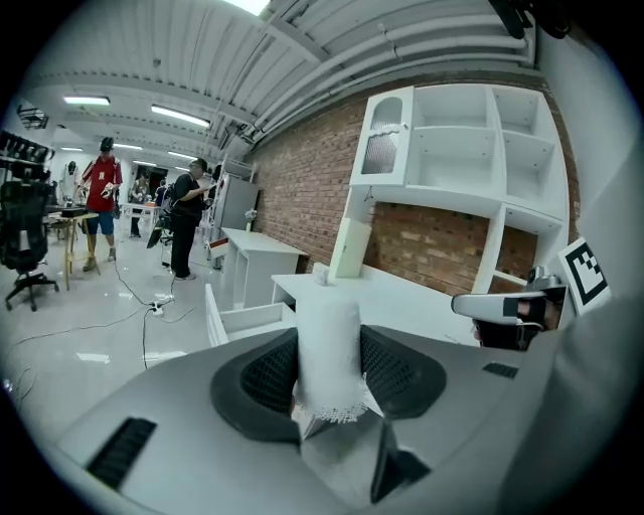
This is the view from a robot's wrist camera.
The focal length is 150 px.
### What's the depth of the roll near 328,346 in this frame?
It's roughly 7.9 cm from the lens.

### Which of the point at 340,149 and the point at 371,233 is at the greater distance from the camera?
Farther: the point at 340,149

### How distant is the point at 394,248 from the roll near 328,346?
Approximately 94.5 cm.

